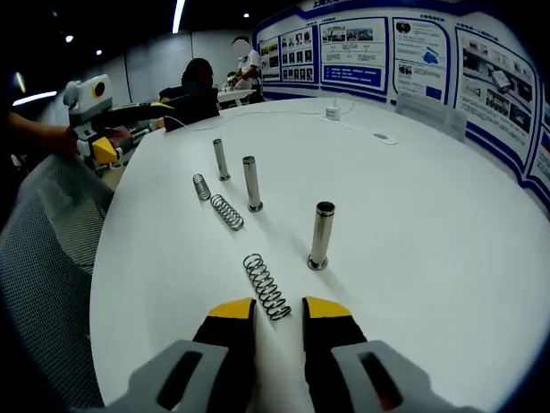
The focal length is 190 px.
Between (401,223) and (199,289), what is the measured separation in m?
0.205

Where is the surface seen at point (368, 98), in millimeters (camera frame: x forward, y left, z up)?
(1897, -1182, 1379)

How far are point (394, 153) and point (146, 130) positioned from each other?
2.549 m

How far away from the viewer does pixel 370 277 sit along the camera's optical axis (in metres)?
0.128

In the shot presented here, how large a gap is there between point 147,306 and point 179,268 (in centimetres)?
4.8

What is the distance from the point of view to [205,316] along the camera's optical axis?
0.368 ft

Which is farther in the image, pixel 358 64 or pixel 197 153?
pixel 358 64

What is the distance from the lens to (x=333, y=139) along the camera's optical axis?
36.7 centimetres

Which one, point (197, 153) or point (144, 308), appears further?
point (197, 153)

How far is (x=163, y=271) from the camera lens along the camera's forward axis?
0.142 meters

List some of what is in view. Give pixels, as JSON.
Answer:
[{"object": "mesh chair", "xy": [37, 256]}]

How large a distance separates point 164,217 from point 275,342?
0.186 metres

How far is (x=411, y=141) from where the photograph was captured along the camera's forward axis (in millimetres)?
384

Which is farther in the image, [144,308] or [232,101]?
[232,101]

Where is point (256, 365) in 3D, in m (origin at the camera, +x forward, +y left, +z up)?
(0.085, 0.013, -0.097)

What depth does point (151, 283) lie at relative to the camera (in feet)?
0.431

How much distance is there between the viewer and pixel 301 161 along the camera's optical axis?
0.934 feet

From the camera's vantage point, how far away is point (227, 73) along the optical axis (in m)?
3.690
